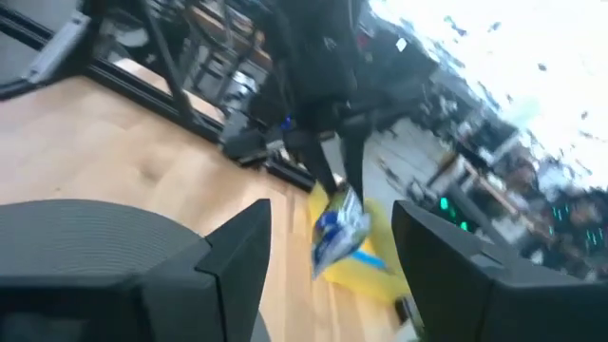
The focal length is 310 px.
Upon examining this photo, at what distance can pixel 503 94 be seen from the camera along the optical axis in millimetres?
4063

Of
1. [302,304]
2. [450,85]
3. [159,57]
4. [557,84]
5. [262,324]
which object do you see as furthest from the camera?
[450,85]

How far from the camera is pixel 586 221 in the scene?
2.850 m

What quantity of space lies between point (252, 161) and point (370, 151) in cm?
422.9

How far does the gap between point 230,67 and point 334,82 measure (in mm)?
2888

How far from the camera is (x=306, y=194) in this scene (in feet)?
2.397

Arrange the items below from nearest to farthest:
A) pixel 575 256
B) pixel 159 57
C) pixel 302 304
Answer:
1. pixel 302 304
2. pixel 159 57
3. pixel 575 256

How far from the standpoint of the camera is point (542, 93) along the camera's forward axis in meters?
3.746

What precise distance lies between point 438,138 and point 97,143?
4917mm

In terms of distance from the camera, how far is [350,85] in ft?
0.837

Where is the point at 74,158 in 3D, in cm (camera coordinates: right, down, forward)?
(-31.9, -1.5, 42.6)

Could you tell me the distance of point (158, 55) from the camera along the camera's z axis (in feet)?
1.921

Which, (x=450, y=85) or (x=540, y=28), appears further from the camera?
(x=450, y=85)

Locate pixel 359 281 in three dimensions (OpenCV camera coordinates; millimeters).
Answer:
(98, 194, 530)

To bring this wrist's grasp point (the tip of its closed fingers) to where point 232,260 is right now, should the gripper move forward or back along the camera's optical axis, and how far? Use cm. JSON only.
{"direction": "back", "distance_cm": 4.0}

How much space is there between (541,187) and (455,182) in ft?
2.723

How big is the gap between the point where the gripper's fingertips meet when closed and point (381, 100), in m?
0.186

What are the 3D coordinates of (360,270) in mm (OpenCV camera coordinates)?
(96, 169, 513)

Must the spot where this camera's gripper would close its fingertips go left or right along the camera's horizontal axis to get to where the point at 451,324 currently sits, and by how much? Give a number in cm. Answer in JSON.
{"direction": "right", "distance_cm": 2.5}

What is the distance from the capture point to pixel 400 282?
53.5cm

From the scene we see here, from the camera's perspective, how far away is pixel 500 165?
3.531m

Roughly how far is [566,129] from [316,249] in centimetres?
456.9

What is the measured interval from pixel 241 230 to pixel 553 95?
478.1 centimetres

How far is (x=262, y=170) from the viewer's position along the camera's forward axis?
27.42 inches

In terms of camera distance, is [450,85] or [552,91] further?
[450,85]

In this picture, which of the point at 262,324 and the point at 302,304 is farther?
the point at 302,304

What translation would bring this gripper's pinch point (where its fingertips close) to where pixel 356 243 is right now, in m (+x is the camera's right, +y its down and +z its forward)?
(0.028, 0.036, 0.114)
